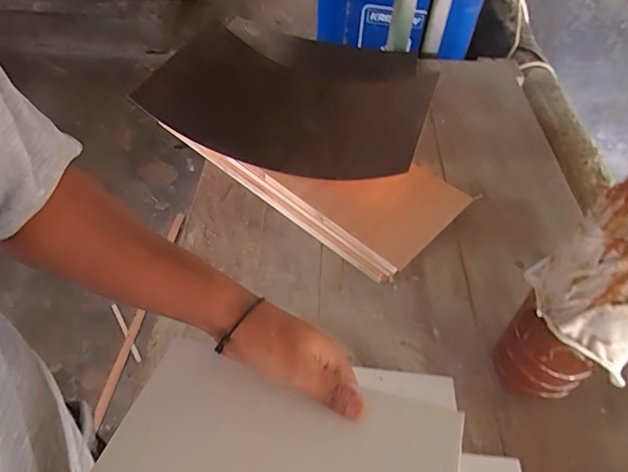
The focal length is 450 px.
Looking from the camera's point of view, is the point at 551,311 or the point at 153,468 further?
the point at 551,311

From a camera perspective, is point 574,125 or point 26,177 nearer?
point 26,177

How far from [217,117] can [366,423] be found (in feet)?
1.587

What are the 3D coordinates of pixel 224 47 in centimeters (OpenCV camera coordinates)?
(-14.9, -31.2, 74.6)

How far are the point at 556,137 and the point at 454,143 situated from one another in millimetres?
597

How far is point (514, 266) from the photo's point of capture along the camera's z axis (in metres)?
0.623

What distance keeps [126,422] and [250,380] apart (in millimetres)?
100

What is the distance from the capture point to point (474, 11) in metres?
1.296

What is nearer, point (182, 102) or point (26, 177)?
point (26, 177)

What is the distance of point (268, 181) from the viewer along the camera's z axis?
2.052 ft

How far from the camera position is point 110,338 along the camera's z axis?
4.504 feet

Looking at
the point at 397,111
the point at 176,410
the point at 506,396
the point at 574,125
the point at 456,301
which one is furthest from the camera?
the point at 574,125

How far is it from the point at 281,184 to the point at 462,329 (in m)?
0.298

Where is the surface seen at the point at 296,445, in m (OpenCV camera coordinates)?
(-0.013, 0.162, 0.348)

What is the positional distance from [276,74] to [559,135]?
2.864 ft

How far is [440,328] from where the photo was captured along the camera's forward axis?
562 millimetres

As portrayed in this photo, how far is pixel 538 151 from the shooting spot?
0.795m

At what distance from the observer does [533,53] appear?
1.470 meters

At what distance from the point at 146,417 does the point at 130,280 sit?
10.9 centimetres

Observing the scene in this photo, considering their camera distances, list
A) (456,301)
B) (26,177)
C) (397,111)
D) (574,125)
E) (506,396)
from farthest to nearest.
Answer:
(574,125)
(397,111)
(456,301)
(506,396)
(26,177)

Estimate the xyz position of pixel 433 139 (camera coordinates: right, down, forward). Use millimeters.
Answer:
(221, -178, 828)

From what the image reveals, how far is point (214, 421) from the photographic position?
1.174ft

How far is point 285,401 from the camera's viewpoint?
357mm
